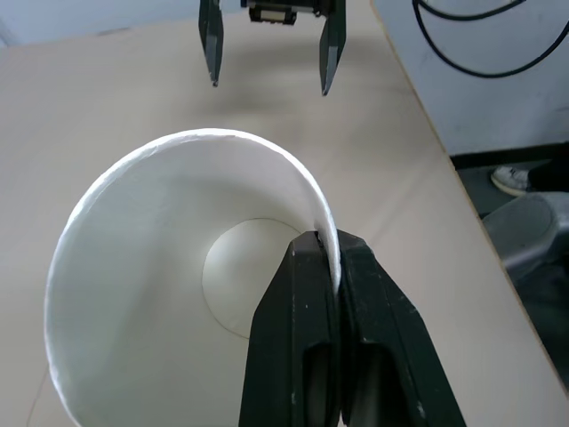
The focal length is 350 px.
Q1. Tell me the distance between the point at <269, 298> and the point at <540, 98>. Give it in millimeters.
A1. 1201mm or so.

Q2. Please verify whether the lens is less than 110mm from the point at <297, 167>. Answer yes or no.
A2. yes

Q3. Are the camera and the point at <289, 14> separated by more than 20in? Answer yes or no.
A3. no

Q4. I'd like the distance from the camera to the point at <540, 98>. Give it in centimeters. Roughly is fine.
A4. It's 97cm away.

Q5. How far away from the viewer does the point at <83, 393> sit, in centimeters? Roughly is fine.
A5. 8cm, roughly.

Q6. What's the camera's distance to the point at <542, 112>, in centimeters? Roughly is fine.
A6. Its depth is about 102cm.

